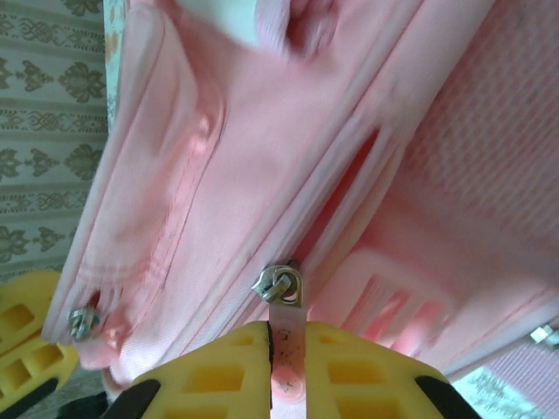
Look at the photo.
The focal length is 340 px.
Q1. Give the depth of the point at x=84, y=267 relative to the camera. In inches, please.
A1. 4.4

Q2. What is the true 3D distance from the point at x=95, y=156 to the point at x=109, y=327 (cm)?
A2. 60.1

